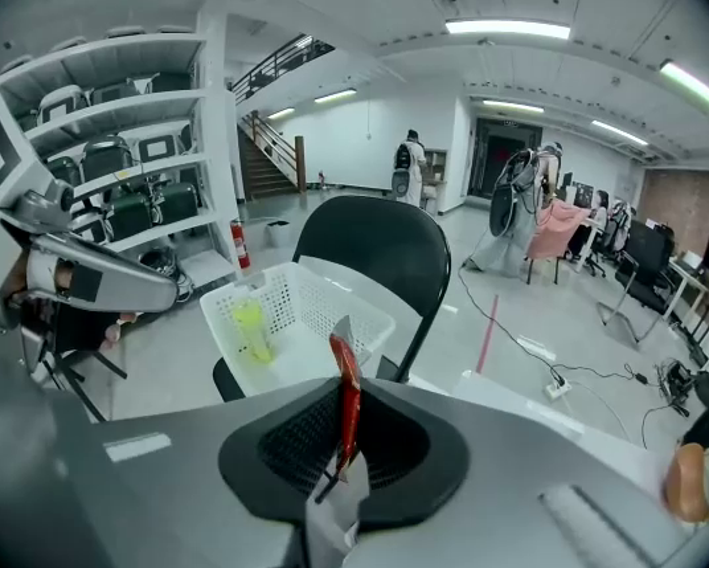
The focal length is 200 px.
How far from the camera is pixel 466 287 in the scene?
1.561 metres

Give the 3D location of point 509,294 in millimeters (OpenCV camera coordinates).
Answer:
(1342, 98, 1484)

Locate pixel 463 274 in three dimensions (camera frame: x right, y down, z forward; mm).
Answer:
(1025, -83, 1748)

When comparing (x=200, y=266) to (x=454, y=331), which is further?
(x=200, y=266)

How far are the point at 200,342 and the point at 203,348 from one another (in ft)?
0.211

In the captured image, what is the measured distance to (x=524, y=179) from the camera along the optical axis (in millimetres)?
1222

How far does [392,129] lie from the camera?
353.1 cm

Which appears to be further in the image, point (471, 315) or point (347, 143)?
point (347, 143)

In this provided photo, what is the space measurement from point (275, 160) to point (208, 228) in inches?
153.56

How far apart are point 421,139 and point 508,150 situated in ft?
10.060

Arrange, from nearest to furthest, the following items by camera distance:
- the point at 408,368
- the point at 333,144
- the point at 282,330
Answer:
the point at 408,368, the point at 282,330, the point at 333,144

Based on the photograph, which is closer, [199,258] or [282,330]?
[282,330]

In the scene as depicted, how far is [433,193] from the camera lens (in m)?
3.328

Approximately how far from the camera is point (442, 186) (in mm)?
3398

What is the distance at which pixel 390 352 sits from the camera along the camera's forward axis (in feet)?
3.384

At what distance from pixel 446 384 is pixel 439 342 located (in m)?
0.277

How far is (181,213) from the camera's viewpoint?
104.0 centimetres

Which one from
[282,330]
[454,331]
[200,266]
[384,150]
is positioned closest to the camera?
[282,330]

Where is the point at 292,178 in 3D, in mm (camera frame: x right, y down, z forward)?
(-1474, -2546, 4334)

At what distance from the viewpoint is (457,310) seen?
1324mm

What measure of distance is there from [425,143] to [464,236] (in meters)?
2.132

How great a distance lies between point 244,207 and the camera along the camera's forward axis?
124.65 inches

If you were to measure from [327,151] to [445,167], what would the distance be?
3.122 meters
